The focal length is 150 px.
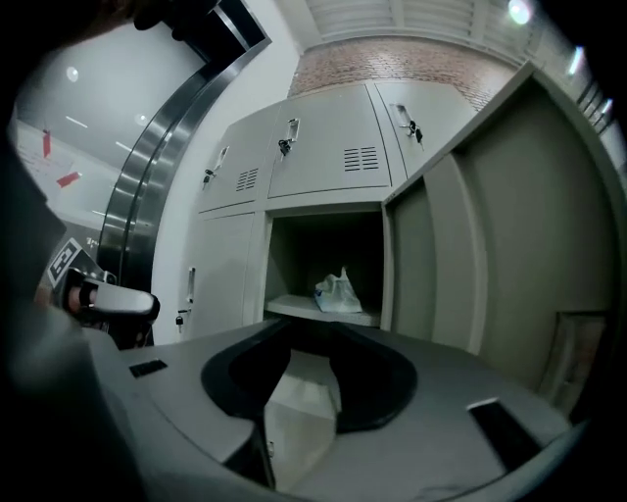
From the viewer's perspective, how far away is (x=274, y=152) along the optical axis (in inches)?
13.60

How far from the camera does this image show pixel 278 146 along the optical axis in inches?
13.62

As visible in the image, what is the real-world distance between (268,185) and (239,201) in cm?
9.3

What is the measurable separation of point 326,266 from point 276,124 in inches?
21.10

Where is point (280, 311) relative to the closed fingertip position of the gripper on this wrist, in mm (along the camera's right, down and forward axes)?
(-65, 88, 212)

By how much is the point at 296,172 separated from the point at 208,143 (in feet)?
1.651

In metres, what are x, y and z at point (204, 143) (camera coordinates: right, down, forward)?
(-0.441, -0.432, 0.446)

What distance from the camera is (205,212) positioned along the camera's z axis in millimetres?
400

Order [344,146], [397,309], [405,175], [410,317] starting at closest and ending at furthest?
[410,317], [397,309], [405,175], [344,146]

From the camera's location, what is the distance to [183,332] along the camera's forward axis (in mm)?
355

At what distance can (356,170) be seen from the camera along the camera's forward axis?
0.264 metres

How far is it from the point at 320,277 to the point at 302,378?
361mm

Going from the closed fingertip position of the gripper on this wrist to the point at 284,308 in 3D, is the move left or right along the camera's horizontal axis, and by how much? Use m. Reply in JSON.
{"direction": "left", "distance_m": 0.056}

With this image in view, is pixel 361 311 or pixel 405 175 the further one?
pixel 361 311

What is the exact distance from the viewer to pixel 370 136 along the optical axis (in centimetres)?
26.6

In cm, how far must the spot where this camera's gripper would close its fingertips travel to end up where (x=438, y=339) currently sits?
14.0

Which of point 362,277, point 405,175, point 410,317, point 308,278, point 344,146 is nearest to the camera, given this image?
point 410,317

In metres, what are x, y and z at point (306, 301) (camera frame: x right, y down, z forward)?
(-0.017, 0.146, 0.400)

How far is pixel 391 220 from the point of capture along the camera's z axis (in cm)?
22.5

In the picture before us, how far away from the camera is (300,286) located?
1.848ft

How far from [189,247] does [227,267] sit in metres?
0.216

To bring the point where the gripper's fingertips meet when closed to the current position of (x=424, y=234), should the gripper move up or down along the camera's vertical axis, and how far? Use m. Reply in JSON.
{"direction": "up", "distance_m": 0.071}

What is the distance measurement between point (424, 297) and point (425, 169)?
150 millimetres

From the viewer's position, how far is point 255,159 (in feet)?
1.202

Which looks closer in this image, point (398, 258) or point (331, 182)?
point (398, 258)

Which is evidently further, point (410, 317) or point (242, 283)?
point (242, 283)

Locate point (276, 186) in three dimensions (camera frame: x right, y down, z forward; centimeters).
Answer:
(-8.2, -14.4, 31.9)
